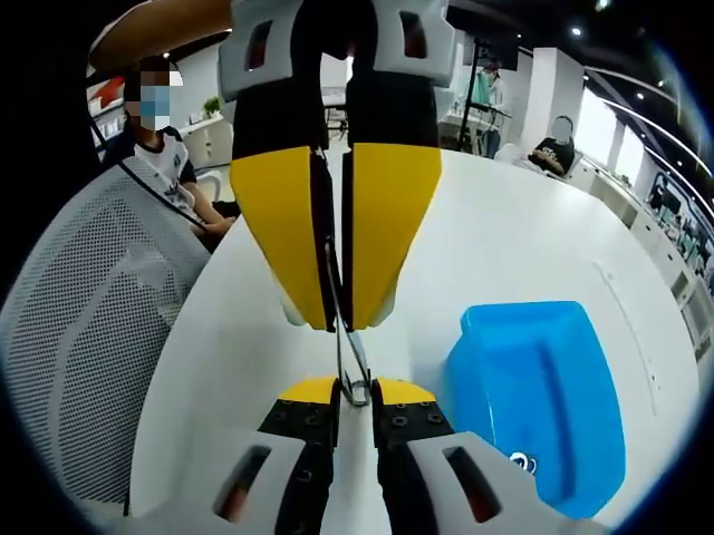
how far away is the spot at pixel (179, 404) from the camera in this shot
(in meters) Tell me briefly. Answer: It's roughly 0.116m from the lens.
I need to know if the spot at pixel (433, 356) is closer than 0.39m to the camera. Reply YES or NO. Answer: YES
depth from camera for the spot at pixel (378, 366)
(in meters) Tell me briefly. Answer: 0.155m or so.
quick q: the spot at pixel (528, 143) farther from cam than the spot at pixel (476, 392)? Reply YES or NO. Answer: YES
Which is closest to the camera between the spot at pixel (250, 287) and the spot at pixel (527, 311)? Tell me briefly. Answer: The spot at pixel (527, 311).
